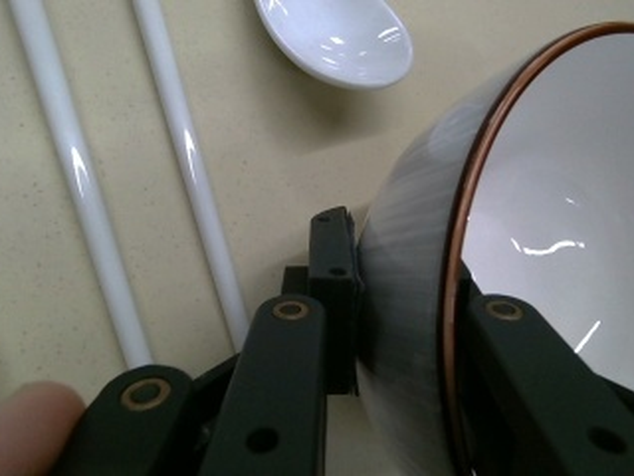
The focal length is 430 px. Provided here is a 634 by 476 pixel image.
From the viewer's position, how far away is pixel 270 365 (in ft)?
0.192

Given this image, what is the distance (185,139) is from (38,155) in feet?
0.110

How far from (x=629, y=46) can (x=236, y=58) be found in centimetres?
9.8

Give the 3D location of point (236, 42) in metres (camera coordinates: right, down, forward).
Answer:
(-0.024, -0.059, 0.129)

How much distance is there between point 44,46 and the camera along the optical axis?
0.337ft

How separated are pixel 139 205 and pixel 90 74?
0.035m

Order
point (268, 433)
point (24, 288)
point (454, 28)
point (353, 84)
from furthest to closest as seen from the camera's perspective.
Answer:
point (454, 28)
point (353, 84)
point (24, 288)
point (268, 433)

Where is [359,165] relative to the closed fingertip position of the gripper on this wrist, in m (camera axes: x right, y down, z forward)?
(0.002, -0.026, 0.030)

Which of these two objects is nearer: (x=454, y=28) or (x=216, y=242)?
(x=216, y=242)

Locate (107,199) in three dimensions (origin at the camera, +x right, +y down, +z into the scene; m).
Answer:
(-0.051, -0.009, 0.105)

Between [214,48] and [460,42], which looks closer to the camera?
[214,48]

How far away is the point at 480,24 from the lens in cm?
18.0

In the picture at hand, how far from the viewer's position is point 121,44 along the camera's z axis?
0.370ft

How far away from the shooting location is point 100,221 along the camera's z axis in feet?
0.337

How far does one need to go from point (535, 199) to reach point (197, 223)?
96mm

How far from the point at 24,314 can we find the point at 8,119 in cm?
4.4

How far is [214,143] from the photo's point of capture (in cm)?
12.0

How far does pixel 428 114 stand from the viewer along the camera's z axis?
16.0cm

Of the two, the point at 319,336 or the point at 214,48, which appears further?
the point at 214,48

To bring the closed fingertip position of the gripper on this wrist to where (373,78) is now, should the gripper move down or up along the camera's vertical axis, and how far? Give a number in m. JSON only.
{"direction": "up", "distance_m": 0.047}

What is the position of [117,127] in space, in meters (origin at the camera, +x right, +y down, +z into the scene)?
(-0.050, -0.028, 0.109)

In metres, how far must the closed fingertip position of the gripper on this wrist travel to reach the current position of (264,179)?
0.036

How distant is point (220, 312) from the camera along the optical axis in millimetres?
113

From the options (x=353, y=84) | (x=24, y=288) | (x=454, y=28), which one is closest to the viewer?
(x=24, y=288)

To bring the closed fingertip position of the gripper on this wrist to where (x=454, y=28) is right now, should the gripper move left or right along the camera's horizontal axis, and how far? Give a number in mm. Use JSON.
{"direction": "right", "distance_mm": 43}

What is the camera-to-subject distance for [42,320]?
96 millimetres
